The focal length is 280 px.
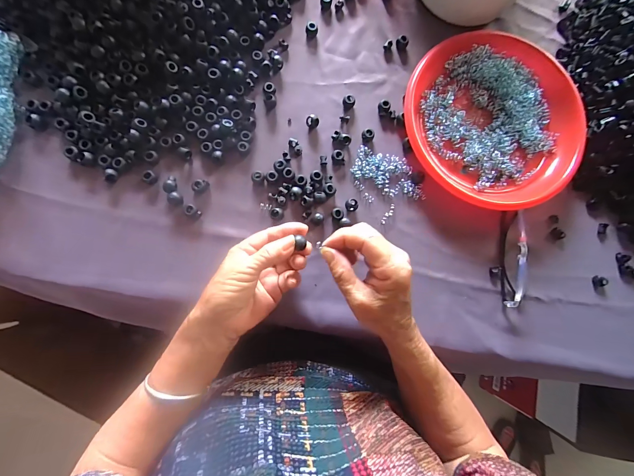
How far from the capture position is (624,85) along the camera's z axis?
0.35 meters

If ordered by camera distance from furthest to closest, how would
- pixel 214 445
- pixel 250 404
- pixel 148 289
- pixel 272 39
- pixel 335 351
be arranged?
pixel 335 351, pixel 272 39, pixel 148 289, pixel 250 404, pixel 214 445

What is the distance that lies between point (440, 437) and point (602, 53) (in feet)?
1.66

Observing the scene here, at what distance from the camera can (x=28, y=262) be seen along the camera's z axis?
0.30 m

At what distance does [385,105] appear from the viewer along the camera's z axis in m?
0.35

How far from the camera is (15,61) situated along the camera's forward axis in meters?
0.30

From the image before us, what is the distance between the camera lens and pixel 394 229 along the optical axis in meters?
0.35

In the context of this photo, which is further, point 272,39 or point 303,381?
point 272,39

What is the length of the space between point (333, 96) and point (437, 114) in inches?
5.23

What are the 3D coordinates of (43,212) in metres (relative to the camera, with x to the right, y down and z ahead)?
(-0.297, -0.027, 0.308)

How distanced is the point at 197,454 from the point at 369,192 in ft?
1.01

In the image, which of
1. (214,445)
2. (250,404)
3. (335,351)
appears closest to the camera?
(214,445)

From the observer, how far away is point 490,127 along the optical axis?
0.36 metres

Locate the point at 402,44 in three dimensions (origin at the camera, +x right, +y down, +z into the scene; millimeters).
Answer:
(110, -248, 364)

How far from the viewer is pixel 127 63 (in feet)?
1.01

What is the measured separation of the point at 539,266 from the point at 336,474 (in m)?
0.34

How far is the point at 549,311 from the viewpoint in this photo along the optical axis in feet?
1.21

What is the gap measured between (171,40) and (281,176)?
189 millimetres

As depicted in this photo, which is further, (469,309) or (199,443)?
(469,309)

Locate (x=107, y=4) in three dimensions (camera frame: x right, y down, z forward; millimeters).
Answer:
(-216, -241, 292)

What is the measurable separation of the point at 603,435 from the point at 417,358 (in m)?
0.94

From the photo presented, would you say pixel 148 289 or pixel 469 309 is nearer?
pixel 148 289

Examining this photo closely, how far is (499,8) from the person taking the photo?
355 millimetres
